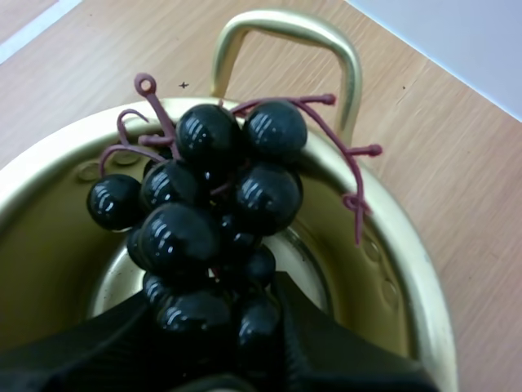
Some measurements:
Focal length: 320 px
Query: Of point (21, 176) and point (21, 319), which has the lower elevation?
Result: point (21, 319)
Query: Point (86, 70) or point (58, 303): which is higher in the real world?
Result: point (58, 303)
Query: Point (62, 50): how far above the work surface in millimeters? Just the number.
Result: 0
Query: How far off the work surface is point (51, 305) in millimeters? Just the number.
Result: 29
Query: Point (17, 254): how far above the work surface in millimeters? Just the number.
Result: 55
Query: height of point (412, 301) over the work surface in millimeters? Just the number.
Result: 69
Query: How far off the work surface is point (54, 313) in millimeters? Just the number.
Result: 26
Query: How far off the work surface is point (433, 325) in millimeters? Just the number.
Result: 73
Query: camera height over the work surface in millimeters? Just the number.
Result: 170
